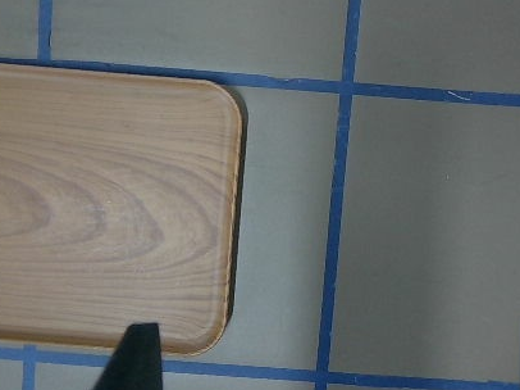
Teleop check — nudging the hand 50 centimetres forward, would it still be short of the wooden tray seen at (44, 205)?
Answer: nope
